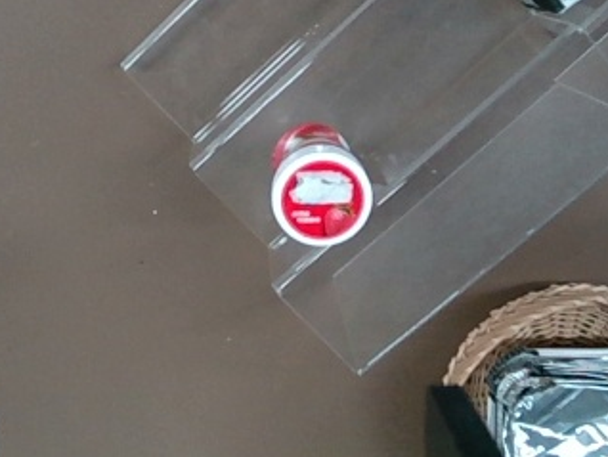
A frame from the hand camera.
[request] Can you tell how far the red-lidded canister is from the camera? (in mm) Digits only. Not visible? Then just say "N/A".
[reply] 399
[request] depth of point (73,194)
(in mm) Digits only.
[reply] 567
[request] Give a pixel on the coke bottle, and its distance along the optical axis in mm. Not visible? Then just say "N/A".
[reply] N/A
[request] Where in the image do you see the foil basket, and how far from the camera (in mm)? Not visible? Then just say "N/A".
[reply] (593,389), 561 millimetres
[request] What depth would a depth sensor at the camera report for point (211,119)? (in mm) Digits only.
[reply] 554
